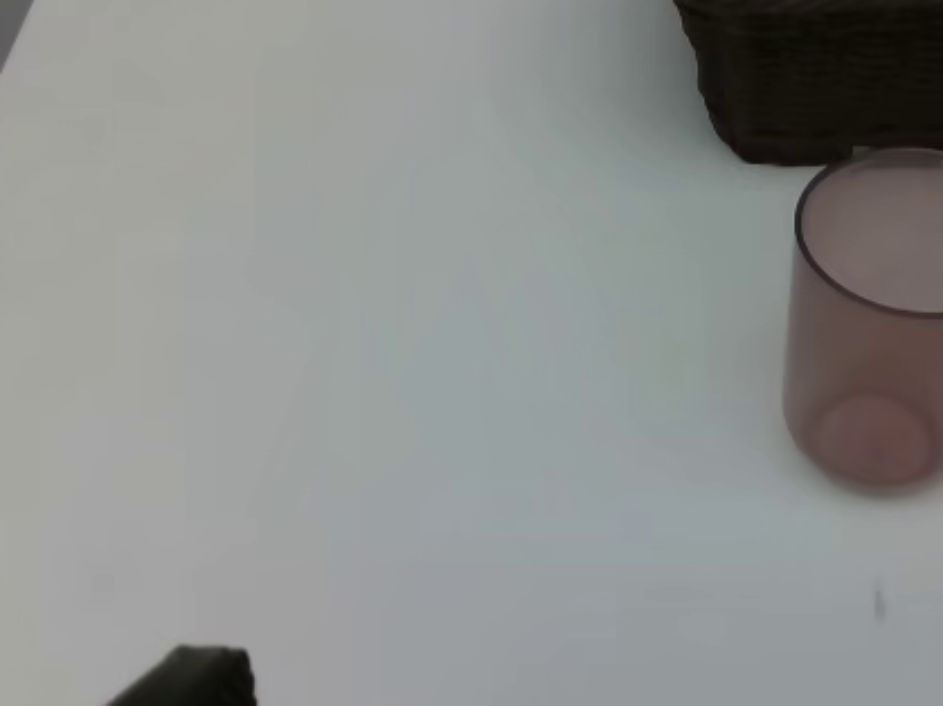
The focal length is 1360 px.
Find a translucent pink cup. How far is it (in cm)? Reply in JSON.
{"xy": [919, 243], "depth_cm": 40.7}
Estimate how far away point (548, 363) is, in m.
0.474
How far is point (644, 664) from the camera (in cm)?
40.0
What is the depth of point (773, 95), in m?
0.501
